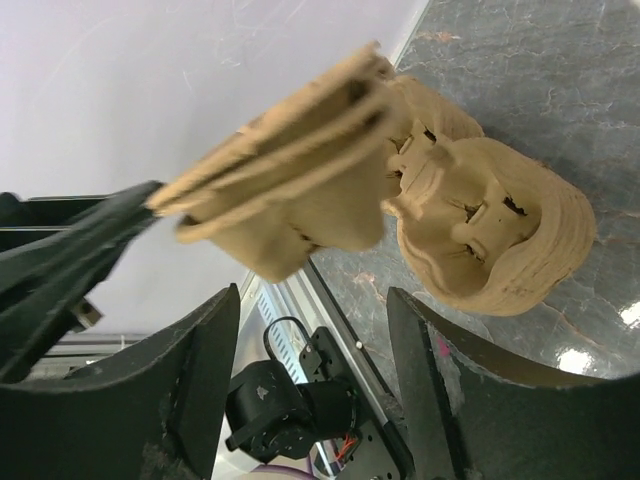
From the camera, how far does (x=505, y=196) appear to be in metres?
0.280

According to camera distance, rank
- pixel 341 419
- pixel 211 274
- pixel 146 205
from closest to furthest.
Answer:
pixel 146 205
pixel 341 419
pixel 211 274

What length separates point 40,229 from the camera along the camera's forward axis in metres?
0.158

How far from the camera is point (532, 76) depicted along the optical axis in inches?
13.21

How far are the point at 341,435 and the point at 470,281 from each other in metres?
0.257

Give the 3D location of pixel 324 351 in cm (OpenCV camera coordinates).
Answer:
(0.8, 14.0, 49.7)

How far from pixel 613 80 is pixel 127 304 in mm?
677

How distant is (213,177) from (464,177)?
214mm

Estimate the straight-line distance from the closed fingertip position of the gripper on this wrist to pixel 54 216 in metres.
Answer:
0.130

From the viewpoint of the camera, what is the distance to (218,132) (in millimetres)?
521

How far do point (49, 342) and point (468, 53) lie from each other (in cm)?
42.2

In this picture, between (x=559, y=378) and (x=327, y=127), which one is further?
(x=327, y=127)

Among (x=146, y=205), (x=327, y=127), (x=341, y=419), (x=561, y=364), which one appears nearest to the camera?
(x=327, y=127)

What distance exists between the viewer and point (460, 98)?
0.393 metres

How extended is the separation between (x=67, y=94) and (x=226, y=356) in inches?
17.06

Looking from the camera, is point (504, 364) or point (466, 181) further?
point (466, 181)

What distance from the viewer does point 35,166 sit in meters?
0.454

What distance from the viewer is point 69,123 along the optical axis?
0.441 m

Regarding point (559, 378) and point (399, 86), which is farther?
point (399, 86)

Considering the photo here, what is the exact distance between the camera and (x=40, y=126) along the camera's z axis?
431mm

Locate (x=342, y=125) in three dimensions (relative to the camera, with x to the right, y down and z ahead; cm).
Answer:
(0.8, -3.6, 12.2)

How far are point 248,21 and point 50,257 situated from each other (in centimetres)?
40.1

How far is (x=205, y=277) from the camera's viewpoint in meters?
0.676

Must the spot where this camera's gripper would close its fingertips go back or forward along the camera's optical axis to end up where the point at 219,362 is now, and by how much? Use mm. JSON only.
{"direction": "back", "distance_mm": 32}

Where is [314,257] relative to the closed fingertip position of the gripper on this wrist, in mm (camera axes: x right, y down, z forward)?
(-3, 3, 413)

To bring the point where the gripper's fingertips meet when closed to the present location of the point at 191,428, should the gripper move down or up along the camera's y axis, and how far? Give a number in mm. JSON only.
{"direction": "down", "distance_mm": 24}

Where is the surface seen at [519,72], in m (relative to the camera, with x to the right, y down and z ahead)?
(0.179, -0.150, 0.345)
